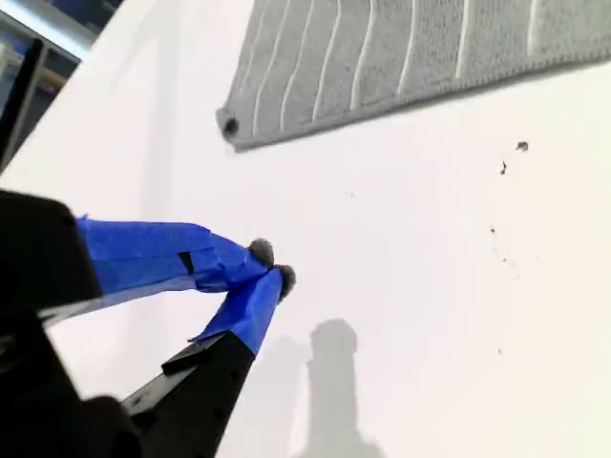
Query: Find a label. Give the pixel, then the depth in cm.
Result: Not visible.
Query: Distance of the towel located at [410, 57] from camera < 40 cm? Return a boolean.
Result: True
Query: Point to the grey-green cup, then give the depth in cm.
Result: Not visible.
